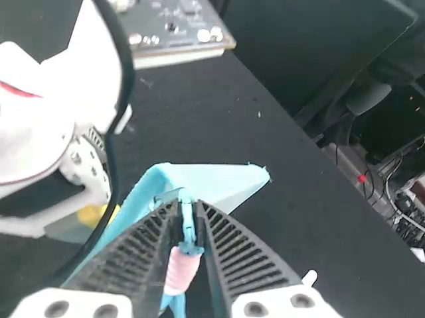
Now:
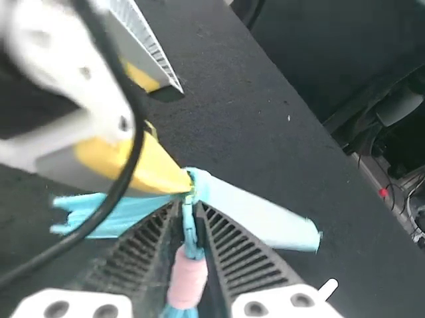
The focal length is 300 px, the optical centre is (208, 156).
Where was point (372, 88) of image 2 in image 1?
[340, 78]
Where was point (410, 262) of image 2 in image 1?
[386, 248]
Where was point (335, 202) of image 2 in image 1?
[310, 194]
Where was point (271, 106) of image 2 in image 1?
[240, 103]
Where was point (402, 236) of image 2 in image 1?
[377, 222]
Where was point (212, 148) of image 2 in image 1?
[182, 151]
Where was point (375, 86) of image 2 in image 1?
[342, 76]
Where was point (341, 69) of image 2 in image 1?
[308, 61]
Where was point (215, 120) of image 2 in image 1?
[184, 121]
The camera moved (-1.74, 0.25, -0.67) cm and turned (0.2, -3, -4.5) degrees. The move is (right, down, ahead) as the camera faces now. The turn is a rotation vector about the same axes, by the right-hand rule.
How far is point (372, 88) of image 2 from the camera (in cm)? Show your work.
Match in image 1: (340, 78)
Lens distortion: small
Without the rotation = (340, 78) rotated by (-0.2, 3, 4.5) degrees = (365, 89)
Disparity in x = 365 - 372 = -7 px, too small to triangulate
Estimated depth ~ 57.7 cm
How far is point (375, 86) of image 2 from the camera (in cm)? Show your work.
Match in image 1: (342, 76)
Lens distortion: small
Without the rotation = (342, 76) rotated by (-0.2, 3, 4.5) degrees = (367, 87)
Disparity in x = 367 - 375 = -8 px, too small to triangulate
Estimated depth ~ 57.2 cm
